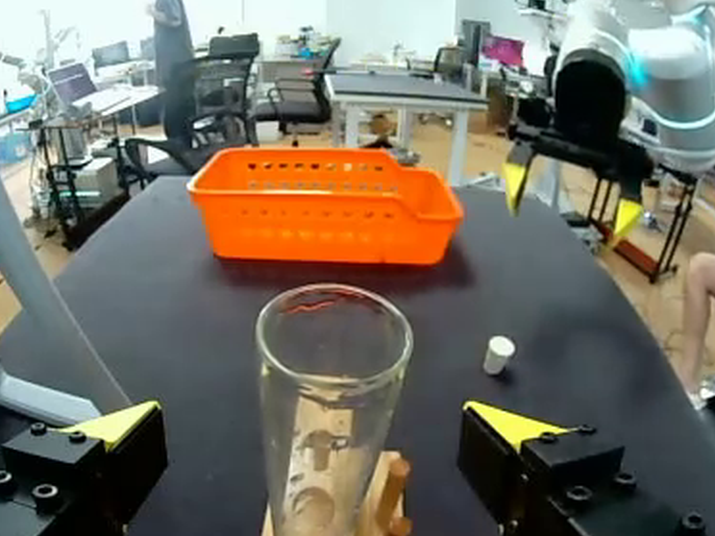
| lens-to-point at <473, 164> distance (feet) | 11 |
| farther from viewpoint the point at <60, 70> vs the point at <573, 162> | point at <60, 70> |
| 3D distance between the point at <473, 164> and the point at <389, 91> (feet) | 6 |
